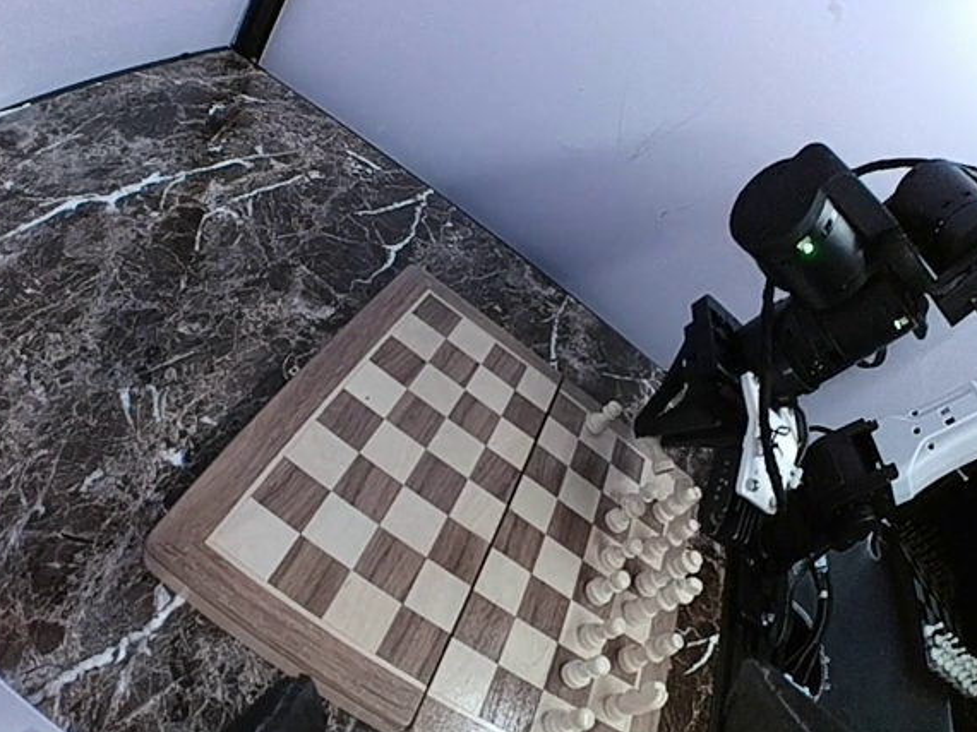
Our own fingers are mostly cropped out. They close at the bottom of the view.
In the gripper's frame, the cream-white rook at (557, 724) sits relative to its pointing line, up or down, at 17.1 centimeters down.
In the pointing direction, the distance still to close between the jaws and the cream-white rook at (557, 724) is 11.3 centimeters.
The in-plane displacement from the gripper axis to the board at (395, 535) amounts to 6.5 centimeters left and 9.5 centimeters down.
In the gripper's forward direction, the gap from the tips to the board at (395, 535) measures 17.4 centimeters.
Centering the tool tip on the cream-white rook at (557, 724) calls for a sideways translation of 1.8 centimeters right.
